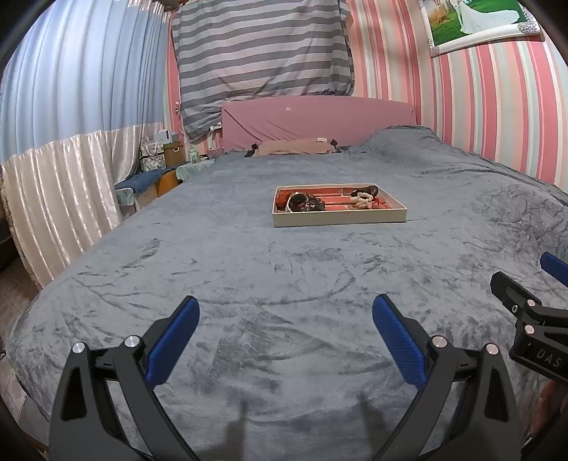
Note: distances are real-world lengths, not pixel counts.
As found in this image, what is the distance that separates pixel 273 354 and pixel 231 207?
1.630 ft

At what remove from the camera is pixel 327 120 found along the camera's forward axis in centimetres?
185.7

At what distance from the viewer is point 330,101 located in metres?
1.803

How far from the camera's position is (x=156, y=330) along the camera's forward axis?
0.240 ft

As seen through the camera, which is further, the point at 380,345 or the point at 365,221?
the point at 365,221

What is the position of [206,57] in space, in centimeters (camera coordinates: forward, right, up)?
(156.3, -78.6, 175.6)

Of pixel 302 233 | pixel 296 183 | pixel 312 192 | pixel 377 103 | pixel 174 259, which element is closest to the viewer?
pixel 174 259

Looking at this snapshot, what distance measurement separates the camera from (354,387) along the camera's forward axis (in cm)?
16.2

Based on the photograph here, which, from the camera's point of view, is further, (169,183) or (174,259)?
(169,183)

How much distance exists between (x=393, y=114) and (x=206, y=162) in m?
1.918

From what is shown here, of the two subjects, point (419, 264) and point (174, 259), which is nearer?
point (419, 264)

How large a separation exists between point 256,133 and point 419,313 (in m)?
2.061

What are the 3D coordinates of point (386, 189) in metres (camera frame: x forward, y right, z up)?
(0.748, 0.379, 0.163)

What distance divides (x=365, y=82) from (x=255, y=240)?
2217mm

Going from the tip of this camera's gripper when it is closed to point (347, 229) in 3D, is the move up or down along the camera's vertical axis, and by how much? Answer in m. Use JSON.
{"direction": "up", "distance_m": 0.041}

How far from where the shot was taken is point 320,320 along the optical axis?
0.833 ft

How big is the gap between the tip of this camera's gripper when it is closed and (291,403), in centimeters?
12.5

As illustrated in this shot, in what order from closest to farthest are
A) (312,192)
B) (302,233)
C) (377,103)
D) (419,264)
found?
(419,264), (302,233), (312,192), (377,103)

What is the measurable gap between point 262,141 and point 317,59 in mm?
1014

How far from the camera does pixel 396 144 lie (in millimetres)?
1377

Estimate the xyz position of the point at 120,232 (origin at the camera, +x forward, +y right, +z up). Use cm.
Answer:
(52.7, -49.8, 0.3)

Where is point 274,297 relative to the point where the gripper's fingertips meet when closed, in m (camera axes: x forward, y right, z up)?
(0.166, -0.015, -0.055)

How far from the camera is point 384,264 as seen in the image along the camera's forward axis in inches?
13.43

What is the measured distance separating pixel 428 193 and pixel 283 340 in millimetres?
745

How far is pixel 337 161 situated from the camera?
1284mm

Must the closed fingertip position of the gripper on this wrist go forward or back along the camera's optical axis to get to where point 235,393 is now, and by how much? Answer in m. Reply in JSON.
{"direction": "forward", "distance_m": 0.037}

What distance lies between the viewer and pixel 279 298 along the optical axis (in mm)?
294
